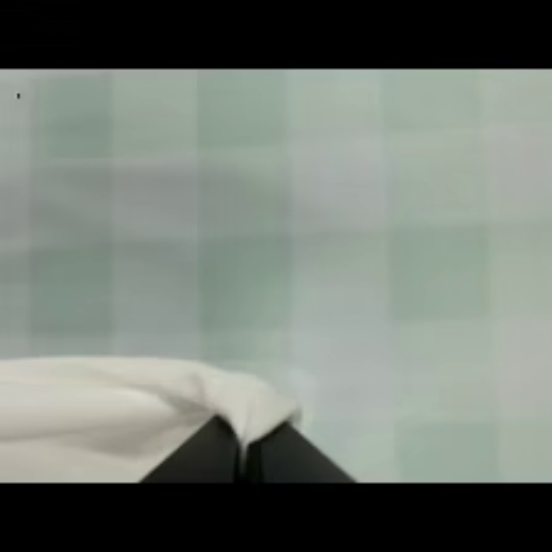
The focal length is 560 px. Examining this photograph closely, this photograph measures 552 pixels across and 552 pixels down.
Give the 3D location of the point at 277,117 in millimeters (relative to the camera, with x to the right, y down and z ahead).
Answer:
(17, -85, 252)

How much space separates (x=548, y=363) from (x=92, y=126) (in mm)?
222

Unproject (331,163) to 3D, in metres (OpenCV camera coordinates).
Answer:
(0.040, -0.063, 0.247)

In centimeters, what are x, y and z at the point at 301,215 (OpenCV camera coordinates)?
(2.7, -4.0, 24.6)

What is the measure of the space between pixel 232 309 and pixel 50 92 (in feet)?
0.44

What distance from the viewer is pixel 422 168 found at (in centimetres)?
24.3

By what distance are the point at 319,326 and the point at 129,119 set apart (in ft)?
0.42

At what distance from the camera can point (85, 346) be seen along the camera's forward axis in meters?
0.25

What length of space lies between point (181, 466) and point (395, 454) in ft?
0.40

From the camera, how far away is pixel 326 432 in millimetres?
233

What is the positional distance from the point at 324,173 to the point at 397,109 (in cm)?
4.3

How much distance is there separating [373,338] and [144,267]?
0.343 feet

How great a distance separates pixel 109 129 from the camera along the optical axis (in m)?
0.26

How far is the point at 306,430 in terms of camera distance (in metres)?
0.24

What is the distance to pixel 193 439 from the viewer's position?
0.516 ft

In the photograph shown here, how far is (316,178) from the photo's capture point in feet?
0.81

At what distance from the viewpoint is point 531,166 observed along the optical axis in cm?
23.8

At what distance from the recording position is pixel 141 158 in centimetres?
25.8
